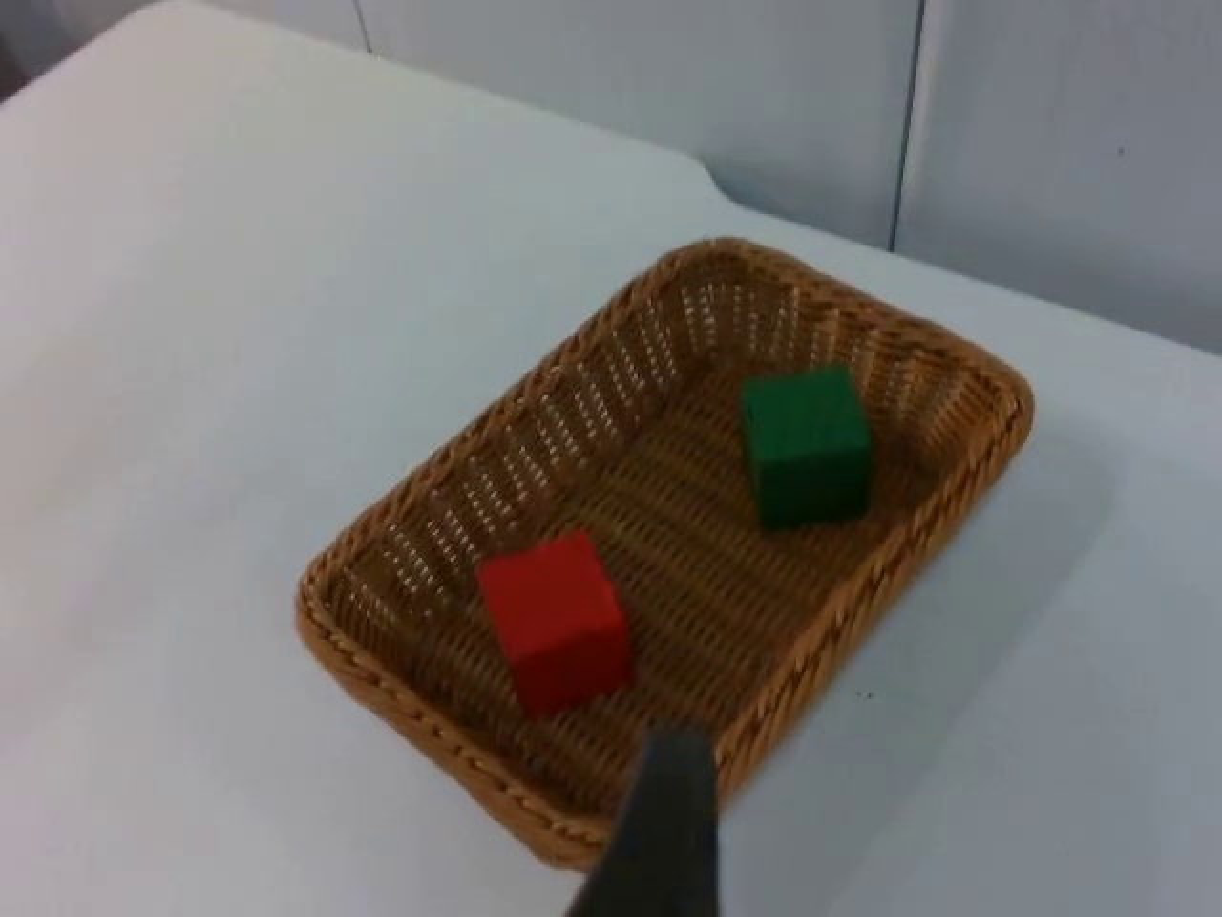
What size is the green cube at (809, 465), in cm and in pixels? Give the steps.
Actual span ≈ 6.6 cm
Opposite edges: (798, 375), (817, 521)
Span in the image = √((817 − 798)² + (521 − 375)²) = 147 px
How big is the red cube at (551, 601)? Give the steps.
Actual span ≈ 6.7 cm
Opposite edges: (533, 548), (586, 700)
Span in the image = √((586 − 533)² + (700 − 548)²) = 161 px
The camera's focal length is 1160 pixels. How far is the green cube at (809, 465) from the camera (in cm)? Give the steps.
Depth = focal length × actual span / span in the image = 1160 × 6.6 / 147 = 52.1 cm
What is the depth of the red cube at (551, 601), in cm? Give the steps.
Depth = focal length × actual span / span in the image = 1160 × 6.7 / 161 = 48.3 cm
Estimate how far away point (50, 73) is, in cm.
85.5
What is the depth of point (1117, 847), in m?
0.440
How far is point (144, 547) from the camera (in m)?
0.576
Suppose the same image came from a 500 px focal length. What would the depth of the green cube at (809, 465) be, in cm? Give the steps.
Depth = focal length × actual span / span in the image = 500 × 6.6 / 147 = 22.4 cm
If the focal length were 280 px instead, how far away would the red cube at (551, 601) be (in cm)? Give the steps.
Depth = focal length × actual span / span in the image = 280 × 6.7 / 161 = 11.7 cm
